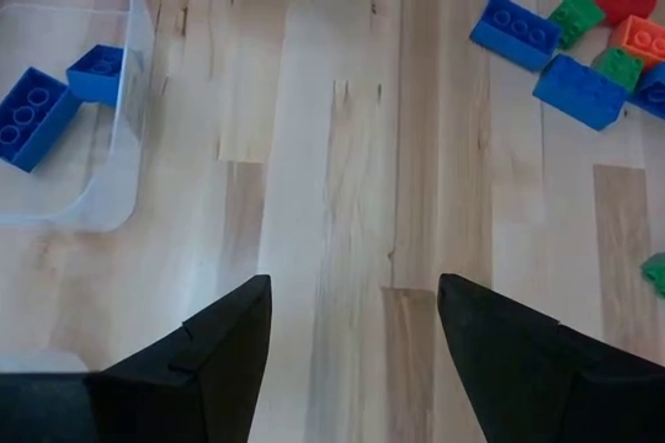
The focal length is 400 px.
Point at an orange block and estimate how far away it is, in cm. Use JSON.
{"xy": [647, 38], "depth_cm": 32.8}
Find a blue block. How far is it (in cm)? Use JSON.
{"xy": [20, 133], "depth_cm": 26.1}
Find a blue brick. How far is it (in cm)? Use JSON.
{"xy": [573, 87], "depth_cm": 31.3}
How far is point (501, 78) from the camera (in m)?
0.332
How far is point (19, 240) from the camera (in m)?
0.273
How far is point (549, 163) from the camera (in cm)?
32.0
